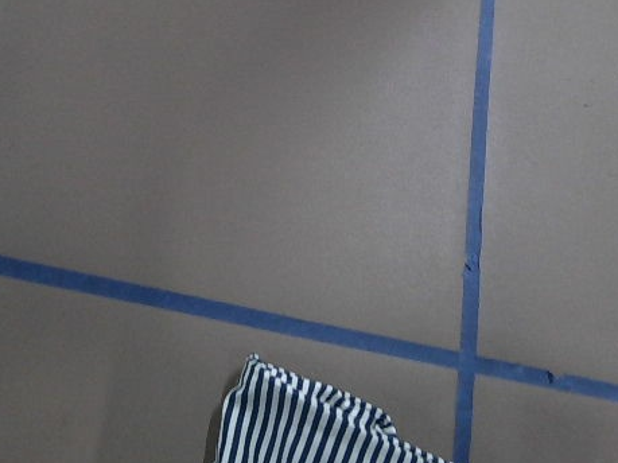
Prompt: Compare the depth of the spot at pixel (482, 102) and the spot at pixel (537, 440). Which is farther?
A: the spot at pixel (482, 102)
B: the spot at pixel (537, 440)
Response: A

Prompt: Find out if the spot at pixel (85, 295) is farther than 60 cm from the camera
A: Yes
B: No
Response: B

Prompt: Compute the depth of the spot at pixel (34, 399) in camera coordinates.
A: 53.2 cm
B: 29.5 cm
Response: B

